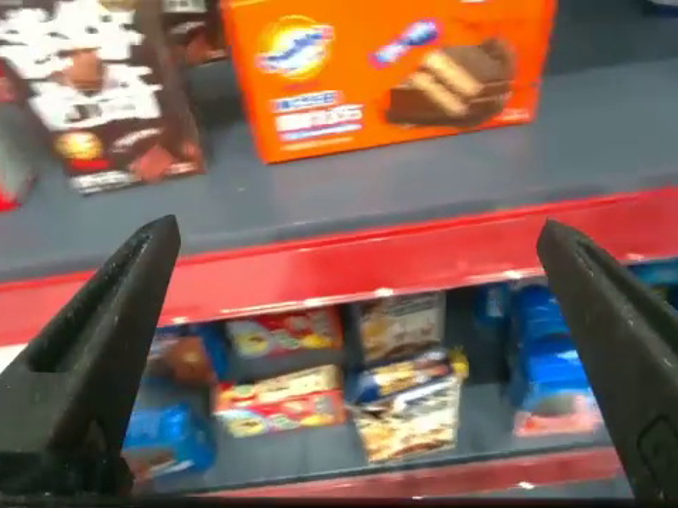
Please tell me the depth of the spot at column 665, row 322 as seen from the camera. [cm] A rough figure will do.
Close to 9 centimetres.

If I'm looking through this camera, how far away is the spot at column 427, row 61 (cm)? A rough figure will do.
Roughly 27 centimetres.

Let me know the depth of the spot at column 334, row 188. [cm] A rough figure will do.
28 centimetres.

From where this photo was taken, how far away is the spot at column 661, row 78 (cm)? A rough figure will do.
I'd estimate 33 centimetres.

